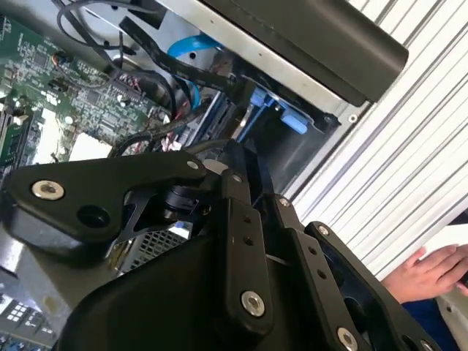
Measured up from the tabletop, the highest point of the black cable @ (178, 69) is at 0.191 m.
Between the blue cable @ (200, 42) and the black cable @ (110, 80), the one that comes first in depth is the blue cable.
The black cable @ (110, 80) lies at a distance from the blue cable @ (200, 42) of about 0.181 m.
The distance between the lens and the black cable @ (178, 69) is 0.134 m.
